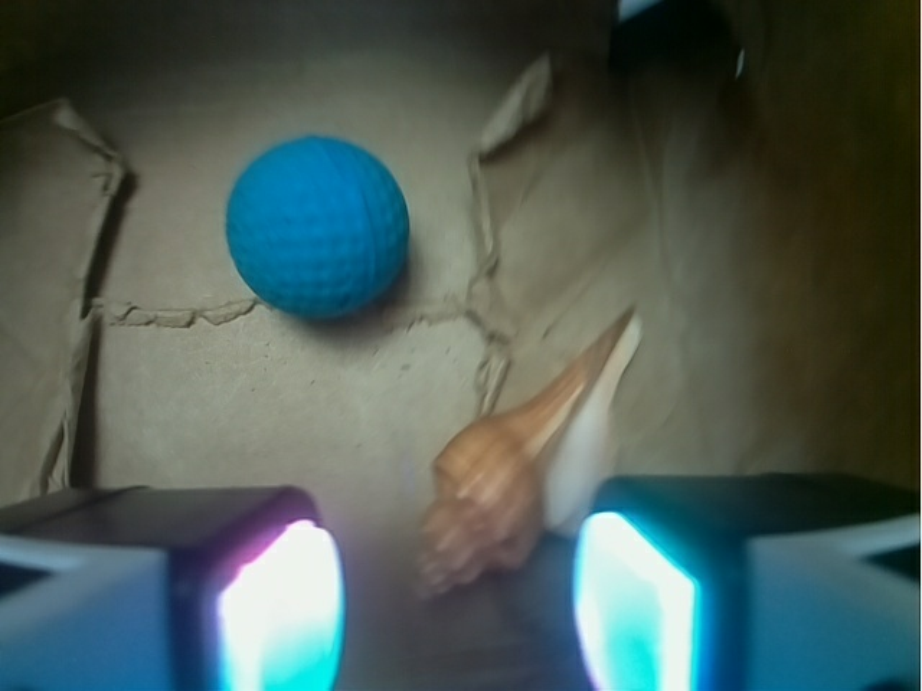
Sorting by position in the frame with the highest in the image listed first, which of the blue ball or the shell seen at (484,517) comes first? the blue ball
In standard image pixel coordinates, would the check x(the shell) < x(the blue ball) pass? no
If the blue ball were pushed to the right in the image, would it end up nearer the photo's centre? yes
